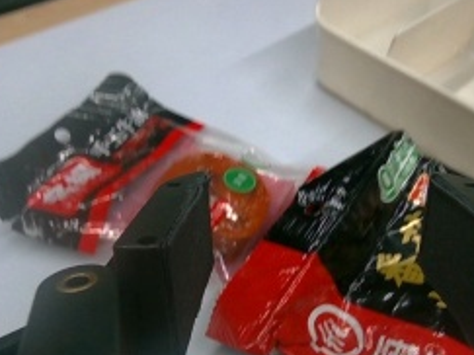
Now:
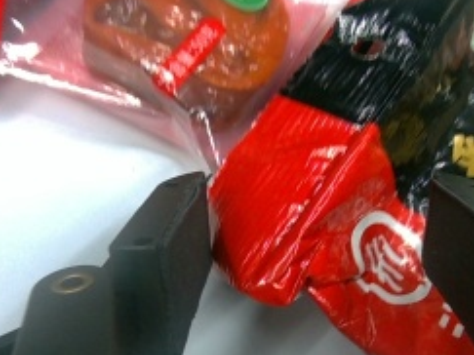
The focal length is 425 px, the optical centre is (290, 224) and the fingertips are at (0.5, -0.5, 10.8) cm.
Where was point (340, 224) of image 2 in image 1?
[299, 311]
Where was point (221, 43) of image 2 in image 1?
[228, 213]
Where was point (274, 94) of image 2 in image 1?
[260, 239]
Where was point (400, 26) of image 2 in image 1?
[333, 194]
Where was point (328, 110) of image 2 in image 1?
[291, 246]
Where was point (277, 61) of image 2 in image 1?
[262, 220]
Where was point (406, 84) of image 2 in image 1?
[336, 228]
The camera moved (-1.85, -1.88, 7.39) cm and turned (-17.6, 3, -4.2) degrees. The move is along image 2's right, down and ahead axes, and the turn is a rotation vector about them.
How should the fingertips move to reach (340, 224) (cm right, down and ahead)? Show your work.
Match in image 1: (299, 311)
Lens distortion: small
Corrected for the turn = (299, 311) rotated by (17.6, -3, 4.2) degrees = (275, 179)
Parallax in x = 275 - 340 = -65 px
Pixels from centre = 275 - 290 = -15 px
Depth = (focal length * move right - pixels from centre * move ahead) / parallax = (425 * (-1.85) - (-15) * 7.39) / (-65) = (-786.25 - (-110.85)) / (-65) = -675.4 / (-65) = 10.4 cm
Right of the camera = (x - centre x) * depth / focal length = (340 - 290) * 10.4 / 425 = 1.2 cm
Down from the camera = (y - centre y) * depth / focal length = (224 - 224) * 10.4 / 425 = 0.0 cm
Offset = (right, down, depth) - fingertips = (1.2, 0.0, 10.4) - (0.5, -0.5, 10.8) = (0.7, 0.5, -0.4) cm
Is that point where the fingertips would close? yes
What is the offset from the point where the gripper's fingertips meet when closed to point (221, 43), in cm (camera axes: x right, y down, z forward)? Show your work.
Match in image 1: (228, 213)
Lens distortion: small
Corrected for the turn = (228, 213) rotated by (17.6, -3, 4.2) degrees = (207, 70)
Parallax in y = 70 - 43 = 27 px
Pixels from centre = 70 - 224 = -154 px
Depth = (focal length * move down - pixels from centre * move ahead) / parallax = (425 * (-1.88) - (-154) * 7.39) / 27 = (-799 - (-1138.06)) / 27 = 339.06 / 27 = 12.6 cm
Right of the camera = (x - centre x) * depth / focal length = (221 - 290) * 12.6 / 425 = -2.0 cm
Down from the camera = (y - centre y) * depth / focal length = (43 - 224) * 12.6 / 425 = -5.4 cm
Offset = (right, down, depth) - fingertips = (-2.0, -5.4, 12.6) - (0.5, -0.5, 10.8) = (-2.5, -4.9, 1.8) cm
Is that point where the fingertips would close? no
